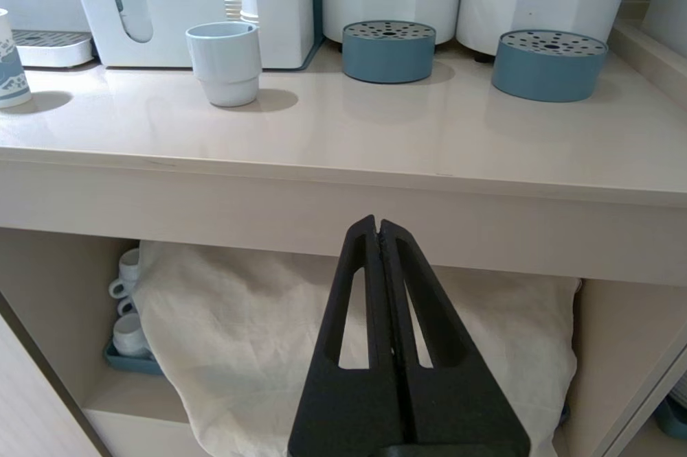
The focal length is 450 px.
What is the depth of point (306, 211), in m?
0.432
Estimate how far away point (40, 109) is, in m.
0.518
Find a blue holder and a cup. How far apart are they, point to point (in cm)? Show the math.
Blue holder: at (547, 60), depth ≈ 49.6 cm
Cup: at (224, 42), depth ≈ 46.5 cm
Gap across the image ≈ 35.2 cm
Depth gap = 49.6 − 46.5 = 3.1 cm
Distance = √(gap across the image² + depth gap²) = √(35.2² + 3.1²) = 35.3 cm
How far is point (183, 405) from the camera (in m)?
0.783
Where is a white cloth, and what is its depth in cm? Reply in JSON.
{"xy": [230, 302], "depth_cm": 73.9}
